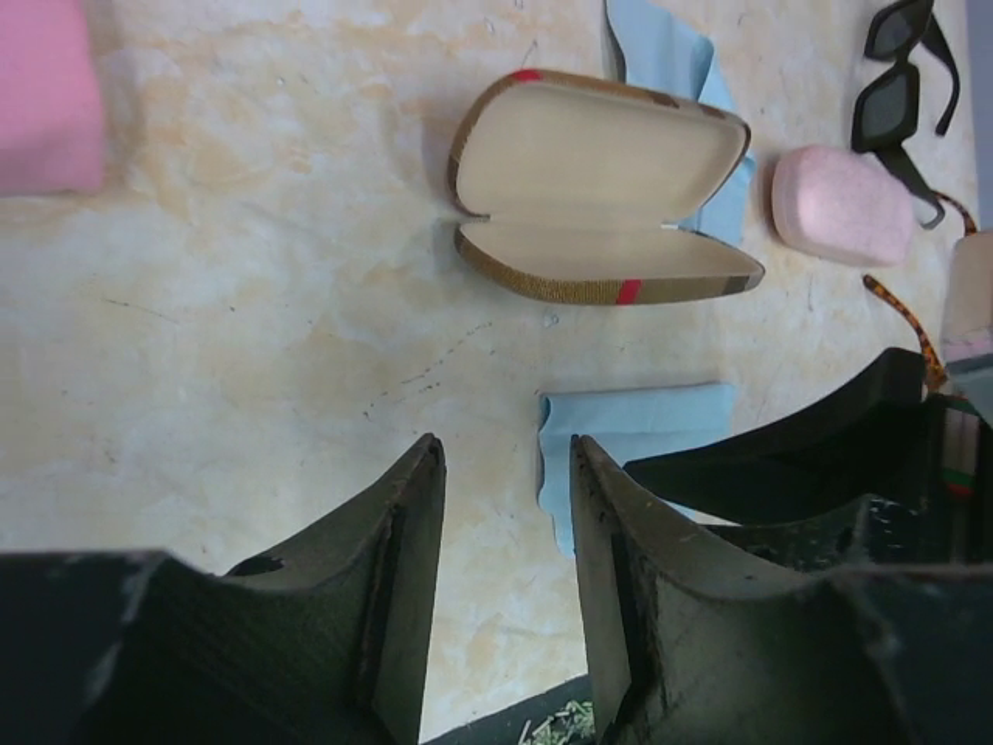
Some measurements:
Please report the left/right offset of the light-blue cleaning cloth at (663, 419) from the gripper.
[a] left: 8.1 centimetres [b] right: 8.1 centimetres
b

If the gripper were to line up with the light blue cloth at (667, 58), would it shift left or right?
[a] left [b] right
b

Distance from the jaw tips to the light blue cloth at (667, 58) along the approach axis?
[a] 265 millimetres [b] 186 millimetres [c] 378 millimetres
a

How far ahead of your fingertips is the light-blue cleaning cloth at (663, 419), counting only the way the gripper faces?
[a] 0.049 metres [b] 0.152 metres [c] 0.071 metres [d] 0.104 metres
d

